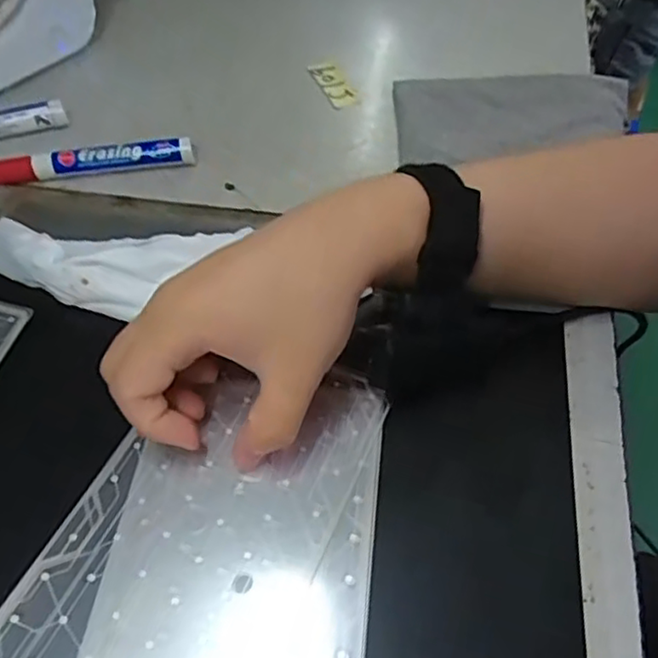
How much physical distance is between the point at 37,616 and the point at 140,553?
0.146ft

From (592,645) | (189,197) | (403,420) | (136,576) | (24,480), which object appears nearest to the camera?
(592,645)

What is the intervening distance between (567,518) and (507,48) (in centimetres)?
46.4

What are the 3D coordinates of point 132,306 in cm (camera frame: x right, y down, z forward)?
(-10.5, -1.1, 36.2)

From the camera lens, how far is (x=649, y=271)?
32.7 centimetres

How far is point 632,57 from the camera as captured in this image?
1103 millimetres

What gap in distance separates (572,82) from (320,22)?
22.2cm

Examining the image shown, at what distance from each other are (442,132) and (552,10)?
221 mm

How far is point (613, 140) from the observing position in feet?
1.067

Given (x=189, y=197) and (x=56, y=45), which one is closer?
(x=189, y=197)

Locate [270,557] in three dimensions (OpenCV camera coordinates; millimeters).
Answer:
(-25, 100, 273)

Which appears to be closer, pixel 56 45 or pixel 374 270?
pixel 374 270

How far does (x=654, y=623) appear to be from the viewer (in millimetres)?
491

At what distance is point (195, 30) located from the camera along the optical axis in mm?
554

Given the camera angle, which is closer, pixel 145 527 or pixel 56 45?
pixel 145 527

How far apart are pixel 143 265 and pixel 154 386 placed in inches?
4.34

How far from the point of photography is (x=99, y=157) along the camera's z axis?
0.438 m

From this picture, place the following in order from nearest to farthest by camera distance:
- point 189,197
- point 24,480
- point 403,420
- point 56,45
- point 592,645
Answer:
point 592,645 → point 403,420 → point 24,480 → point 189,197 → point 56,45

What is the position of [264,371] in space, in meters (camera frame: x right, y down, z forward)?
(-0.027, 0.019, 0.278)

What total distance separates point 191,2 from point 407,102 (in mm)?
222

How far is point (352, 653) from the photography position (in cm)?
24.7

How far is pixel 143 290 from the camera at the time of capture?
1.198ft

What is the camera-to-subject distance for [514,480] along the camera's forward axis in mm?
294
